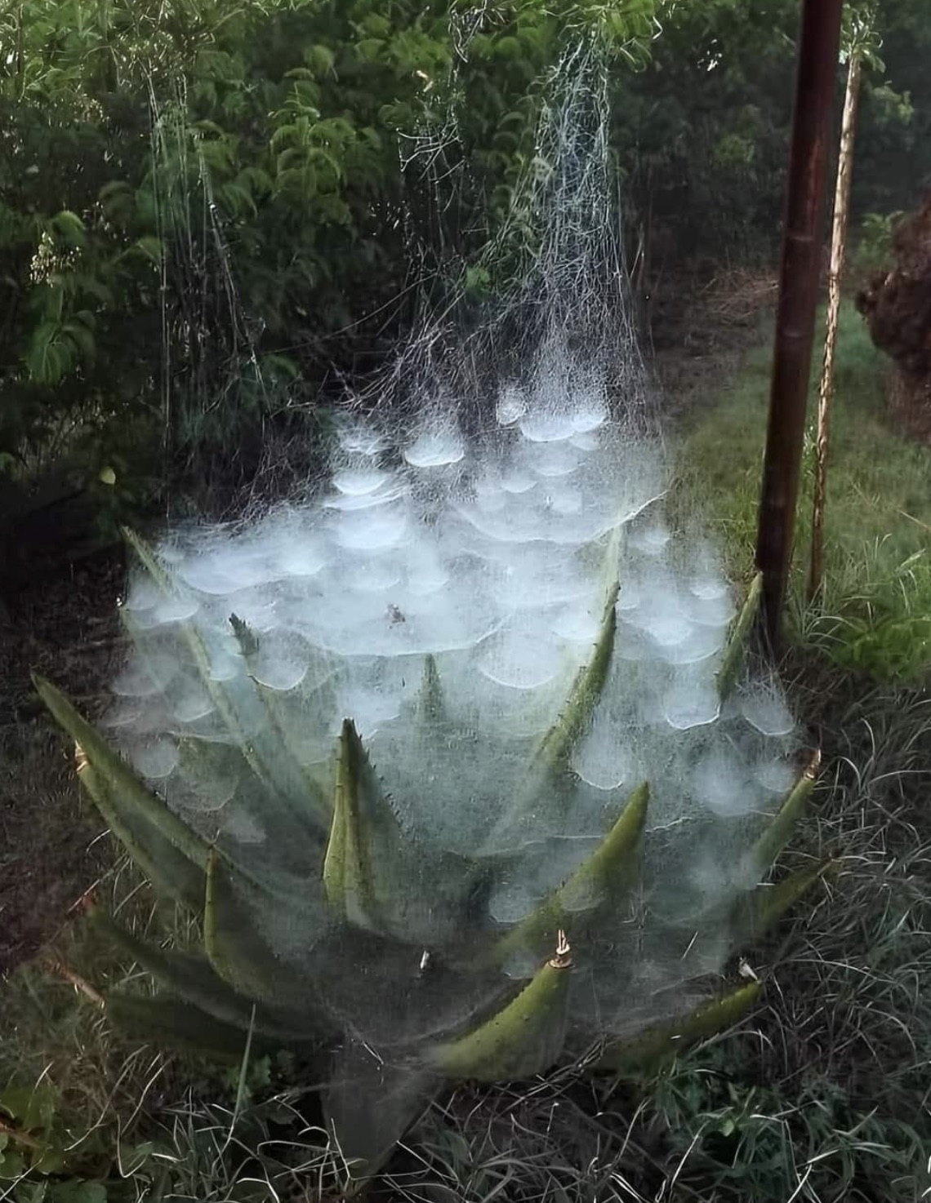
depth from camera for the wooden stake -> 2.88 meters
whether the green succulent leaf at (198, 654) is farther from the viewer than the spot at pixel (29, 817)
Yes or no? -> no
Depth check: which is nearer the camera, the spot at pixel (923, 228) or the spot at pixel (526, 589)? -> the spot at pixel (526, 589)
